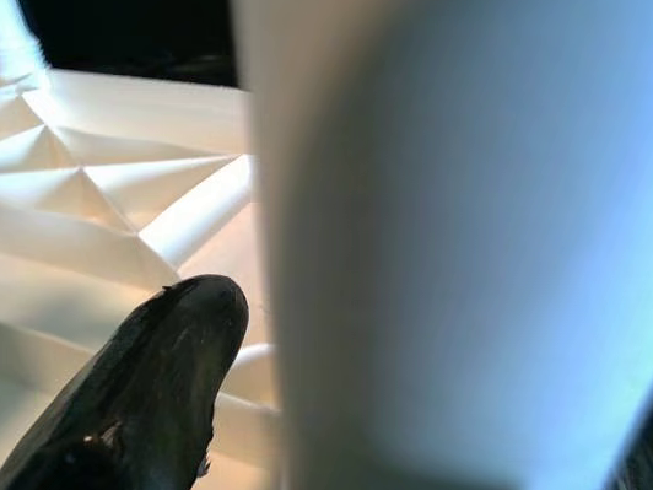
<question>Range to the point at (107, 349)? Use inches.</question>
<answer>2.7 inches.</answer>
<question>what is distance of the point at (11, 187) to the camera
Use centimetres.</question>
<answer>28.3 centimetres.</answer>
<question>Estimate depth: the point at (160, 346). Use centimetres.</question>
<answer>6.8 centimetres.</answer>
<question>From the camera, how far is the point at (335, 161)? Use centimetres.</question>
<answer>6.8 centimetres.</answer>
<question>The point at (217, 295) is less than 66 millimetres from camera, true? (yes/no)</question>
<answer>No.</answer>
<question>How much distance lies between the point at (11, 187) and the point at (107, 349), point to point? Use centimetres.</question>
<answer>26.2 centimetres.</answer>
